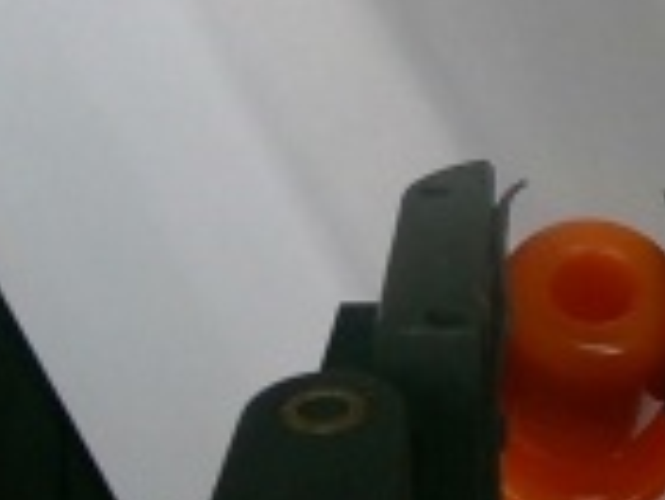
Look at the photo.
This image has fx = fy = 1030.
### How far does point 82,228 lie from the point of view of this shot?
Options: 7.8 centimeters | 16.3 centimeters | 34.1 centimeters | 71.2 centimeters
34.1 centimeters

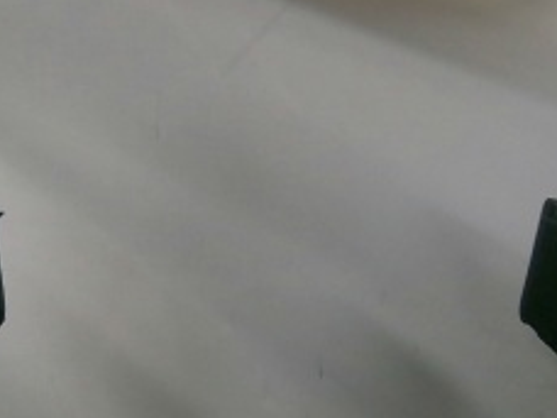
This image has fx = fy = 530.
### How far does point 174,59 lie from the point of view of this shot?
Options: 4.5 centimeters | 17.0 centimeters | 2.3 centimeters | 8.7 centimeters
17.0 centimeters

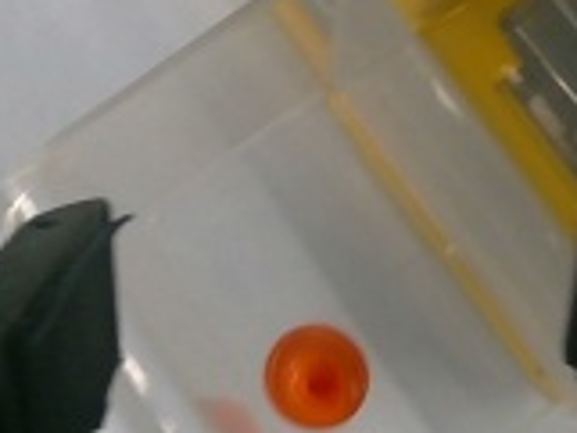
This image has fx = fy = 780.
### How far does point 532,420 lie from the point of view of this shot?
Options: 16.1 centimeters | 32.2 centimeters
32.2 centimeters

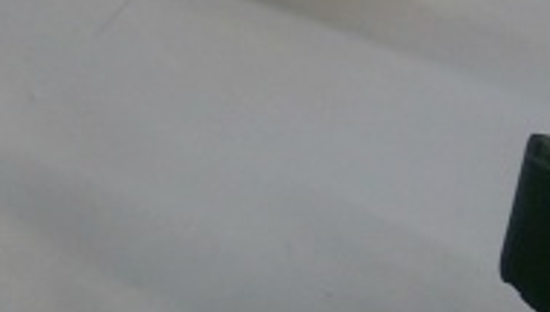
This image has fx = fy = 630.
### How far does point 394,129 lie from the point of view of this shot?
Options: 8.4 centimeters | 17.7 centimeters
17.7 centimeters

